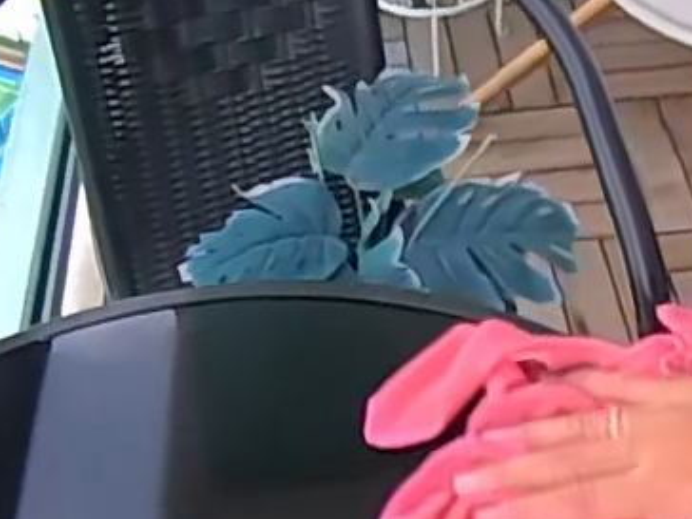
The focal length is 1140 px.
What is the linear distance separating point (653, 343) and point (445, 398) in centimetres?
10.0

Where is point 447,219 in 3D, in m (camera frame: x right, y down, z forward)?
(0.070, -0.028, 0.789)

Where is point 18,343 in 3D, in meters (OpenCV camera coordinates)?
(-0.174, 0.044, 0.600)

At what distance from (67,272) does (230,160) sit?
475 mm

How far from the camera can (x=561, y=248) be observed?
2.501ft

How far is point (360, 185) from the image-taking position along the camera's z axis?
78.9 cm

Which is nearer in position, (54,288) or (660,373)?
(660,373)

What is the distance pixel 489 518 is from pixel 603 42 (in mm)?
1450

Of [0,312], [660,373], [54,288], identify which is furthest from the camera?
[0,312]

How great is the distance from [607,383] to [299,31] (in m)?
0.51

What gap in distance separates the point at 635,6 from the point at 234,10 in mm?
736

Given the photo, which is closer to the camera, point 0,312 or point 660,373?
point 660,373

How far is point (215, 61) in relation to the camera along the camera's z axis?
94.0 centimetres

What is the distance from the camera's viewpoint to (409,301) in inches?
23.53

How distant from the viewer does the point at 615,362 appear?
0.54 meters

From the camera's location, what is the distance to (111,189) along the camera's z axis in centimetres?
95.8

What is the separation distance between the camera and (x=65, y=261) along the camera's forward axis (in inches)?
53.95

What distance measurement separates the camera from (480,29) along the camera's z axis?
175.4cm

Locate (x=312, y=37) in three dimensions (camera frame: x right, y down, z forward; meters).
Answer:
(-0.028, -0.184, 0.944)

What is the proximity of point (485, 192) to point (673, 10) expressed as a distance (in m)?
0.83

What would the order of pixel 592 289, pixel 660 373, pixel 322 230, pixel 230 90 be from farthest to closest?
pixel 592 289 > pixel 230 90 > pixel 322 230 > pixel 660 373

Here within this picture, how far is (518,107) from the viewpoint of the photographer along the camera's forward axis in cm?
172.7

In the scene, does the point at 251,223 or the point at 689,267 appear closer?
the point at 251,223
